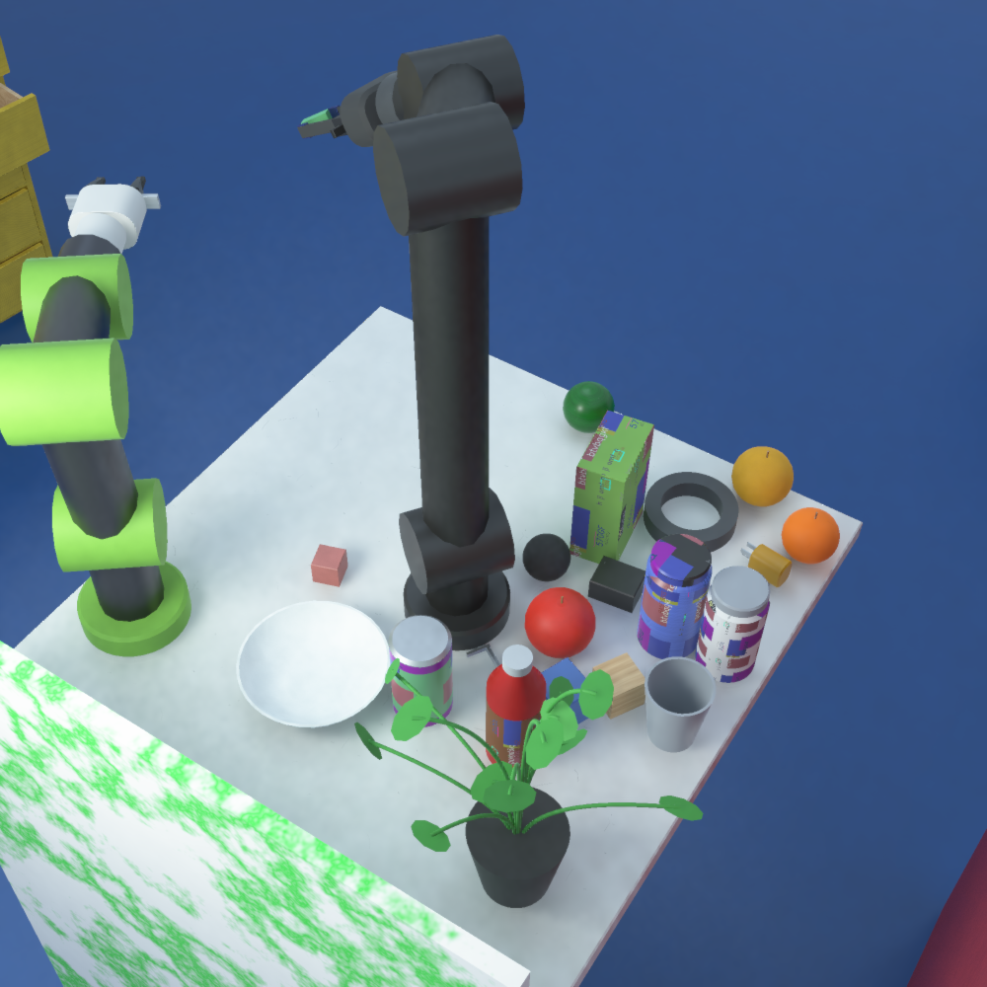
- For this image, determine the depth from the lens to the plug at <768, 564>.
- 166 cm.
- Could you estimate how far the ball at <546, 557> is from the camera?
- 164 cm.
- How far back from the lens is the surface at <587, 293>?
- 317 cm.
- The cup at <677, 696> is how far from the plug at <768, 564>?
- 22 cm.
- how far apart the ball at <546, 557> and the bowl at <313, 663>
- 29 cm.
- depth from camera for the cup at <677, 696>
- 154 cm.
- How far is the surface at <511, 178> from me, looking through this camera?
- 119 cm.
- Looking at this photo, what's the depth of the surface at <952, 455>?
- 285 cm.
